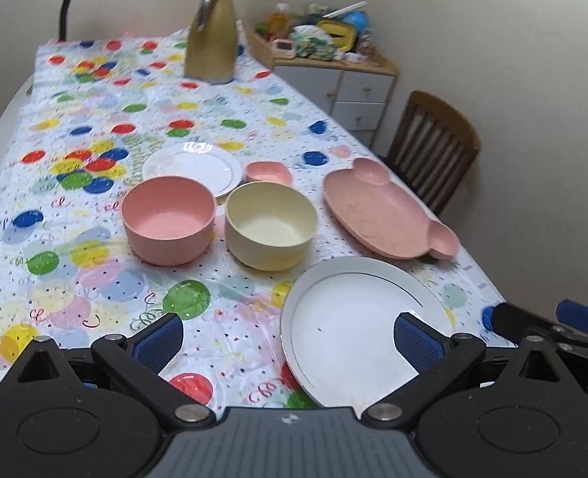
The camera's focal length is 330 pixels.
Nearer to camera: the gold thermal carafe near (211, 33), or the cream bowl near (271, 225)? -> the cream bowl
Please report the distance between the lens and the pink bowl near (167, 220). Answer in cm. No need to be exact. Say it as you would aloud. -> forty centimetres
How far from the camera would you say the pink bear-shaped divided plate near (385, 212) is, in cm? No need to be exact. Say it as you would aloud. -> fifty-two centimetres
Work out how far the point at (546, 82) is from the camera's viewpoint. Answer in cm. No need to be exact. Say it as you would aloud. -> seventy-three centimetres
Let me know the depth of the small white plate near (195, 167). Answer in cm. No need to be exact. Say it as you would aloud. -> forty-nine centimetres
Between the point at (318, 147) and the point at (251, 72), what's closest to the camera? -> the point at (318, 147)
